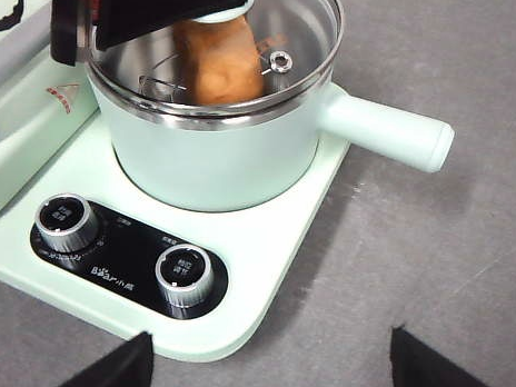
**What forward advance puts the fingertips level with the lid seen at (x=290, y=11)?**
10 inches

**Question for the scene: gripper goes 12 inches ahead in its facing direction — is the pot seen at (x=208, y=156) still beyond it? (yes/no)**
no

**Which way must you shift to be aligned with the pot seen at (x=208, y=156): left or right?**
left

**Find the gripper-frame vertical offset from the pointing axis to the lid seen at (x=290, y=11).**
3 inches up

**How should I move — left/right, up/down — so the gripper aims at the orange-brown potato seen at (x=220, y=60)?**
1 inch to the left, 2 inches up

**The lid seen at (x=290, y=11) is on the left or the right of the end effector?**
right

